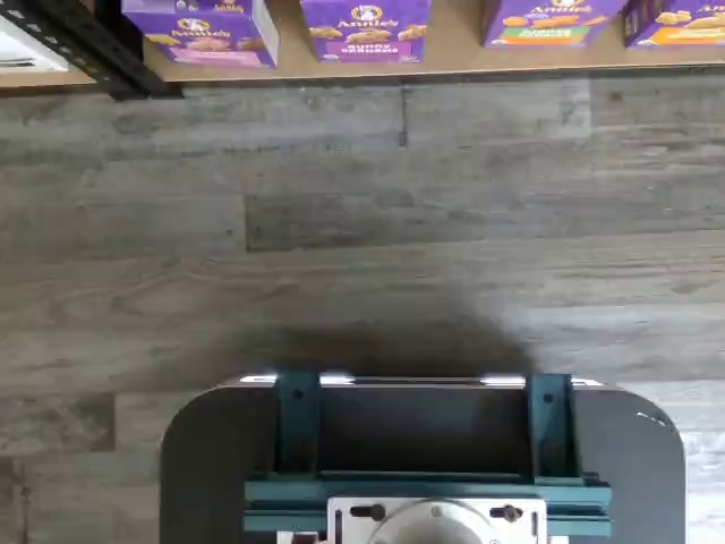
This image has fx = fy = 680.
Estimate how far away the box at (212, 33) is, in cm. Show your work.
Real size ≈ 16.3 cm
Edges: (143, 33), (276, 33)
Apparent size = 276 - 143 = 133 px
Distance = focal length · real size / apparent size = 680 · 16.3 / 133 = 83.3 cm
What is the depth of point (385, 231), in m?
0.987
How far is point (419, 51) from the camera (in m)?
0.872
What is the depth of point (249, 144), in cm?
99.5
